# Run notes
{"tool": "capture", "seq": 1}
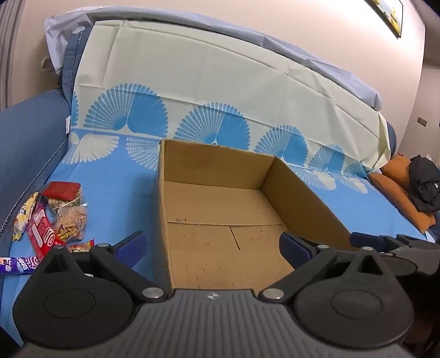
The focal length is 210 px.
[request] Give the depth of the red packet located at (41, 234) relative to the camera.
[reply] 22.9 centimeters
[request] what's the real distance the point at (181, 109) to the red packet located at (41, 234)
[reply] 53.6 centimeters
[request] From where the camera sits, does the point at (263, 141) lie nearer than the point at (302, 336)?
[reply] no
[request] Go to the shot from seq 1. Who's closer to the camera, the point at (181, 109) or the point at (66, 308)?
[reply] the point at (66, 308)
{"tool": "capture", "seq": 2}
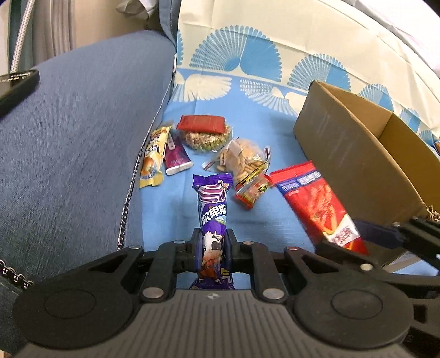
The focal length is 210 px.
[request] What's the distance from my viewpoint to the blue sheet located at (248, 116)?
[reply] 45.2 centimeters
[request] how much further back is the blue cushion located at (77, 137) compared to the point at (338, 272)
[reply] 5.1 centimeters
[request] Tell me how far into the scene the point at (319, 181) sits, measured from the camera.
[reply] 17.8 centimeters
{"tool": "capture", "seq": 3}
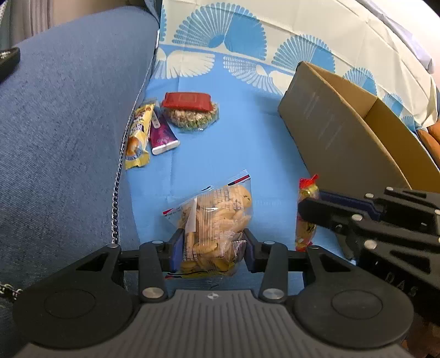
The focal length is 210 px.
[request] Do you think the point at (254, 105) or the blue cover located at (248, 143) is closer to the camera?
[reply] the blue cover located at (248, 143)
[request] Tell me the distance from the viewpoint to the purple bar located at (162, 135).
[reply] 28.3 centimeters
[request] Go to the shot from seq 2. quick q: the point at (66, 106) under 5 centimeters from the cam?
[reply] no
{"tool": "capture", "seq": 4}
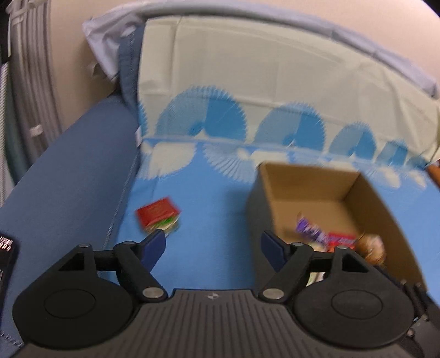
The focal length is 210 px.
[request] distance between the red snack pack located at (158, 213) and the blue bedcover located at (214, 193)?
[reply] 16.5 centimeters
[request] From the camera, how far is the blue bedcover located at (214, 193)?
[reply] 51.4 centimeters
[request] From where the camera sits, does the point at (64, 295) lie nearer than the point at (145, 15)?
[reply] yes
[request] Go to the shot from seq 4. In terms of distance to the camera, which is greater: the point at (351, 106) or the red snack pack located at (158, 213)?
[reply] the point at (351, 106)
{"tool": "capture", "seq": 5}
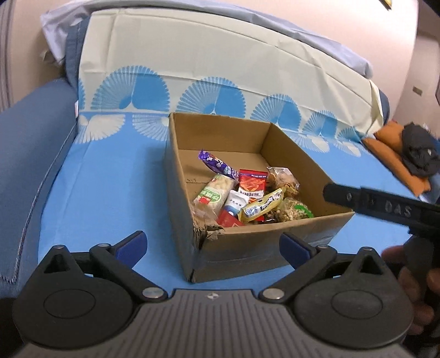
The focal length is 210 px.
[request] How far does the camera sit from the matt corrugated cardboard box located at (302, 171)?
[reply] 43.3 centimeters
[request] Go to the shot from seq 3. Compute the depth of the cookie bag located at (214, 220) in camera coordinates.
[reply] 14.4 centimeters
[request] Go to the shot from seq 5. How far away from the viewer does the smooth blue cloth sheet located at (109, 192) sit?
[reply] 39.3 centimeters
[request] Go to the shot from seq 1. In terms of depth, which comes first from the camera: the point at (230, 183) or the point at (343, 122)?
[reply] the point at (230, 183)
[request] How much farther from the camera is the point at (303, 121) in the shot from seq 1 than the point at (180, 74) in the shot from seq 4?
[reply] 25.8 centimeters
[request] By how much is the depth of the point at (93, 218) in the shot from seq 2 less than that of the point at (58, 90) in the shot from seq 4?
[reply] 52.3 centimeters
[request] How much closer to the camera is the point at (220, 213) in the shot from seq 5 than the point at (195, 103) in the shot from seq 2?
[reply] 10.9 centimeters
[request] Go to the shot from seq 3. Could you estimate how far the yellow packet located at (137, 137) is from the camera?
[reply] 25.4 centimeters
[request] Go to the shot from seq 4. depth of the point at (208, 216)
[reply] 45.6 centimeters
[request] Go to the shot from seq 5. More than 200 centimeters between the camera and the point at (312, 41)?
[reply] no
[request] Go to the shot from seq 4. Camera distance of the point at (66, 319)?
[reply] 3.8 centimeters
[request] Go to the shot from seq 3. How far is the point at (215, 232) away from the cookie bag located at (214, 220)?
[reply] 0.9 centimeters
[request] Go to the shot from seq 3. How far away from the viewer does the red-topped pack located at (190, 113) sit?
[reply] 30.5 centimeters
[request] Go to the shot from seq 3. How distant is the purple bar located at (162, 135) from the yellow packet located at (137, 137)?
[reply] 4.1 centimeters
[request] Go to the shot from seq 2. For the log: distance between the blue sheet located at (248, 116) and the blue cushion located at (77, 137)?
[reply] 39.9 centimeters
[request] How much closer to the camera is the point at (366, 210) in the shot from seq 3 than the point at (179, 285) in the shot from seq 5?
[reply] 15.7 centimeters
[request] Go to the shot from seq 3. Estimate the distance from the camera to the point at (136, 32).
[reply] 25.0 centimeters
